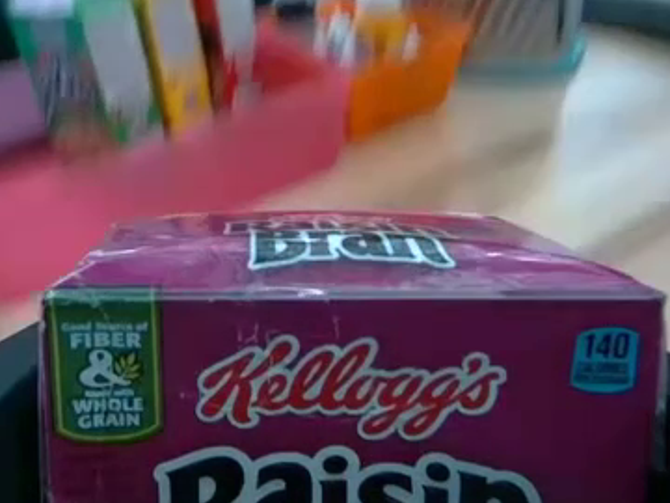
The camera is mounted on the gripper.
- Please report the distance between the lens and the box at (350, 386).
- 6.2 cm.
